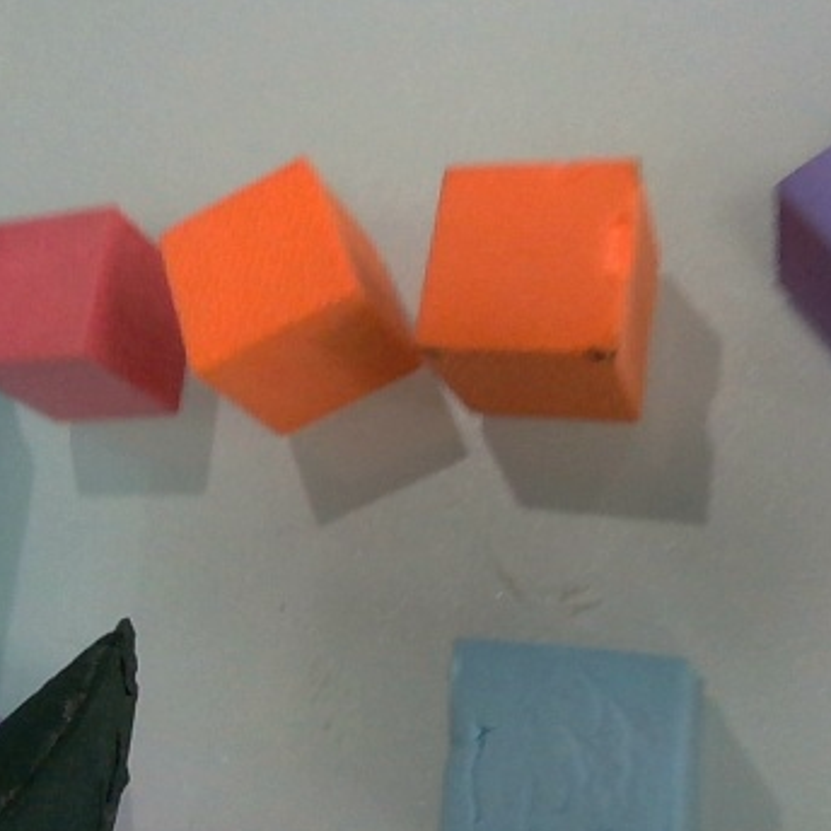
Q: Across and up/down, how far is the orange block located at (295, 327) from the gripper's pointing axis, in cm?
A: 4.7 cm left, then 5.4 cm down
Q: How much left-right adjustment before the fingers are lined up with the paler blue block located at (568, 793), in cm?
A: 2.7 cm right
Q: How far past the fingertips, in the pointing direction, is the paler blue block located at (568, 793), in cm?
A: 7.7 cm
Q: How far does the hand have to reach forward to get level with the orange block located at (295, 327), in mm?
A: 201 mm
